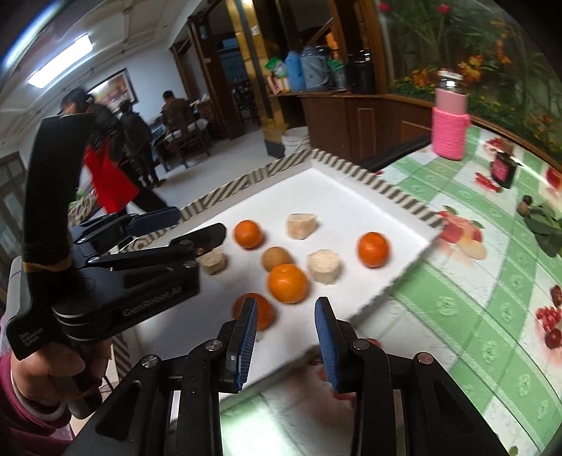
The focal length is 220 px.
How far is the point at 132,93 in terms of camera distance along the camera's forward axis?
9.021ft

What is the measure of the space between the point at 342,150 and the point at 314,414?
5.120 feet

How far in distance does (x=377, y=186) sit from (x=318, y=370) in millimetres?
206

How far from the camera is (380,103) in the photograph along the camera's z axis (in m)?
1.023

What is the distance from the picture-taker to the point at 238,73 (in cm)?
331.3

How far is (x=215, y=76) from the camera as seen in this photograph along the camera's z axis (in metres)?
2.490

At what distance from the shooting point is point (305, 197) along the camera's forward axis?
279mm

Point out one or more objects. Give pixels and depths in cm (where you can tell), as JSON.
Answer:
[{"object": "orange", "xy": [263, 310], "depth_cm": 16.4}, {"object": "beige chunk", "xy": [213, 261], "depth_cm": 21.4}, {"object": "pink-sleeved bottle", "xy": [450, 119]}, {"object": "green fruit-print tablecloth", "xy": [474, 281]}]

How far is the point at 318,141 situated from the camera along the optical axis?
151.0 centimetres

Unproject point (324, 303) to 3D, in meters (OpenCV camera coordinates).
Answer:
(0.022, 0.028, 0.110)

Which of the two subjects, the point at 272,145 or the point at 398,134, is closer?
the point at 398,134

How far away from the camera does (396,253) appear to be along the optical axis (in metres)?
0.198

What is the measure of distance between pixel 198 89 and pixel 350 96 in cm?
398.5

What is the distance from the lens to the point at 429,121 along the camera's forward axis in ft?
2.769

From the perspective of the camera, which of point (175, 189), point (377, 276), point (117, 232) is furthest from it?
point (175, 189)

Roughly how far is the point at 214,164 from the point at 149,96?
2855 millimetres

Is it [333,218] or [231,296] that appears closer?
[231,296]

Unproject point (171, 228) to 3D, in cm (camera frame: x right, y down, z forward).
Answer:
(-14.4, -2.8, 25.6)
